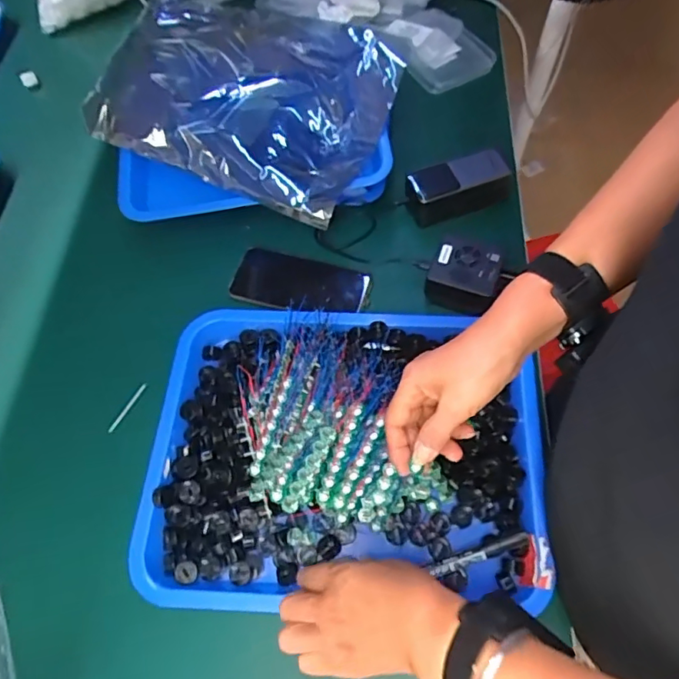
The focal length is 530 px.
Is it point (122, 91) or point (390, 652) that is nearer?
point (390, 652)

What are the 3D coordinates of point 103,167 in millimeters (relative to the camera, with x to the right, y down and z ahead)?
(-301, -220, 697)

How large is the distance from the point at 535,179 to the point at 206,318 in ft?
4.541

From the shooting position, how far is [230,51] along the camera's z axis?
70.4 centimetres

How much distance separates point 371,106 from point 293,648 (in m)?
0.582

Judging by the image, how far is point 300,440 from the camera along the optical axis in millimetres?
480

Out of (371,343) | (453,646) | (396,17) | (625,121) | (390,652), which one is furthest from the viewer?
(625,121)

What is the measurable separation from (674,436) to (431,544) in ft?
1.047

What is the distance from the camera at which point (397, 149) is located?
0.830 metres

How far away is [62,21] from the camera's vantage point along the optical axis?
0.840m

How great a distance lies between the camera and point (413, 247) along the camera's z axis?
0.700 m

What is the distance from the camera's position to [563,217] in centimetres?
170.0

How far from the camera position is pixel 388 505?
19.42 inches

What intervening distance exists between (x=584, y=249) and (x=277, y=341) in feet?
1.105

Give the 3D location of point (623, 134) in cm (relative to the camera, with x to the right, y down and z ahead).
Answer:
(89.2, -64.5, 163.2)

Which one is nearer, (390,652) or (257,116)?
(390,652)

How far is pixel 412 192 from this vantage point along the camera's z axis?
0.680 meters

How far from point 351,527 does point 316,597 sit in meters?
0.112

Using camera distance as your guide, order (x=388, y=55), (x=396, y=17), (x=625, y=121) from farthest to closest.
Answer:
(x=625, y=121) > (x=396, y=17) > (x=388, y=55)

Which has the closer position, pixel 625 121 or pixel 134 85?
pixel 134 85

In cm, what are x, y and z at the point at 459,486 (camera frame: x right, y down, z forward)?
(11.8, 14.4, 51.5)

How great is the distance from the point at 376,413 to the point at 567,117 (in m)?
1.435

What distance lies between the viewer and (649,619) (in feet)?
0.977
